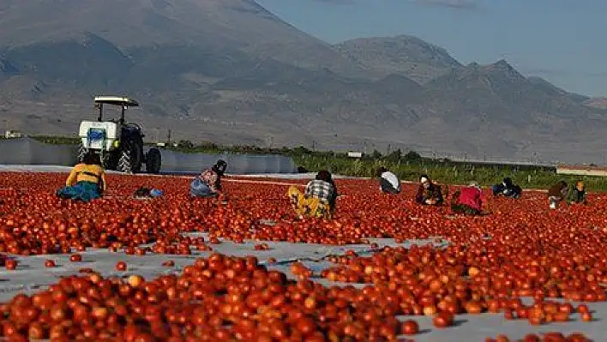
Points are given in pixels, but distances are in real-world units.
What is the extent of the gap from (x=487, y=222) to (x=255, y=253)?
9.69 meters

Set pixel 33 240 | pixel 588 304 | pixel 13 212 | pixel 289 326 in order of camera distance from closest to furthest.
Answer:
1. pixel 289 326
2. pixel 588 304
3. pixel 33 240
4. pixel 13 212

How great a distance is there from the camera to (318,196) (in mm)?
24922

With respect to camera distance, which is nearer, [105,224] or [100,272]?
[100,272]

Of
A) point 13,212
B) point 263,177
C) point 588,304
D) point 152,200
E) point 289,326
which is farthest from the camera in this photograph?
point 263,177

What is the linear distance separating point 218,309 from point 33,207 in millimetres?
14472

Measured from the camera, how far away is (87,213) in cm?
2278

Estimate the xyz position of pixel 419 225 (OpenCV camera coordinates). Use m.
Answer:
(2.55, 1.19, 24.31)

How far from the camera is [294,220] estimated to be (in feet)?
79.8

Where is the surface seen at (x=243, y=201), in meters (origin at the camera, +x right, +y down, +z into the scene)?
(-1.73, 0.86, 31.72)

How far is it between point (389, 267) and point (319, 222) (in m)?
8.76

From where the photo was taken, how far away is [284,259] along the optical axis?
54.3 feet

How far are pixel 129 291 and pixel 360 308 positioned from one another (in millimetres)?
2288

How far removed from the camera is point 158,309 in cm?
1015

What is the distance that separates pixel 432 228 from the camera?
77.3ft

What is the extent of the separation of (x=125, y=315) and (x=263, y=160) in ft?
218

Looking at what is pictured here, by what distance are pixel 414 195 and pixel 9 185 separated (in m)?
17.0

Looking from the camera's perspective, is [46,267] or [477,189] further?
[477,189]

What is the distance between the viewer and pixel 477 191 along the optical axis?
31109mm

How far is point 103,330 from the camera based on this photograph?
9.34 meters

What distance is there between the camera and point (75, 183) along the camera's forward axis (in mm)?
26594

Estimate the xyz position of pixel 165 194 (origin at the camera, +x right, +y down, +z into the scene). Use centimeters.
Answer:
(-426, 71, 3400)

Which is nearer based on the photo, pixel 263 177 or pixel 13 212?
pixel 13 212
